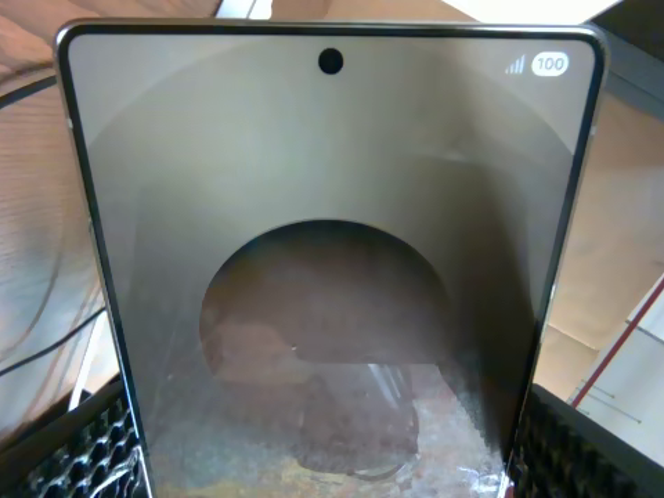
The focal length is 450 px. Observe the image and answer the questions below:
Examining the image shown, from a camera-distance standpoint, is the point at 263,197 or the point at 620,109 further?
the point at 620,109

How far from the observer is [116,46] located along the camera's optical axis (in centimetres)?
6.5

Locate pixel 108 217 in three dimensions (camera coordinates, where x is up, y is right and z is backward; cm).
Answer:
(0.5, -3.8, -7.5)

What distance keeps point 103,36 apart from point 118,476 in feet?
0.267

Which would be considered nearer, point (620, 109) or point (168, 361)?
point (168, 361)

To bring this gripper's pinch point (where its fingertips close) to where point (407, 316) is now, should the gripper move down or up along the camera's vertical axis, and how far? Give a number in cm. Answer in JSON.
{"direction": "up", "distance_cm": 2.1}

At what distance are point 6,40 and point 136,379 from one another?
0.214 meters

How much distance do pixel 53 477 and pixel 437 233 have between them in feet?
0.241

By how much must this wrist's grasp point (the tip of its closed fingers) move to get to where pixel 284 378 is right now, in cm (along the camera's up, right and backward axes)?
(0.8, -0.8, 0.6)

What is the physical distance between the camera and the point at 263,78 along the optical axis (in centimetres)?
6.9

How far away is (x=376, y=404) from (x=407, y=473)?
20 mm

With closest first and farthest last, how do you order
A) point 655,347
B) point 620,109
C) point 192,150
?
point 192,150, point 620,109, point 655,347

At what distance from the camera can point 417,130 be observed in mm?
72

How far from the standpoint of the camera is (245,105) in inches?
2.75

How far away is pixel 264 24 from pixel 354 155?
24mm

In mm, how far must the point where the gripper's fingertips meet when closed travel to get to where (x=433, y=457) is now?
26

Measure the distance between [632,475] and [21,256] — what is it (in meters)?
0.366

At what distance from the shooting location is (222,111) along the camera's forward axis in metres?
0.070

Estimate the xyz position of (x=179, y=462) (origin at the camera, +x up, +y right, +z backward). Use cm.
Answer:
(-4.6, -3.3, -9.5)

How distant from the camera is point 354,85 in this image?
7.0cm

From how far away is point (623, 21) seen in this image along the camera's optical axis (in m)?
0.709

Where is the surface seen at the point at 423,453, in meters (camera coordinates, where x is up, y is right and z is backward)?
(-0.044, 0.020, -0.096)

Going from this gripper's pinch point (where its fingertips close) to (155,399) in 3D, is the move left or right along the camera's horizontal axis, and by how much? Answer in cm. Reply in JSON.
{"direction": "left", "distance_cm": 3.3}

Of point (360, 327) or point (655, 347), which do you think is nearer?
point (360, 327)

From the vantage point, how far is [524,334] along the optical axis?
8.5 centimetres

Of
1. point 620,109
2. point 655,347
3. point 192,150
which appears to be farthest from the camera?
point 655,347

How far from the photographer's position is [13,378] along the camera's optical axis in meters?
0.399
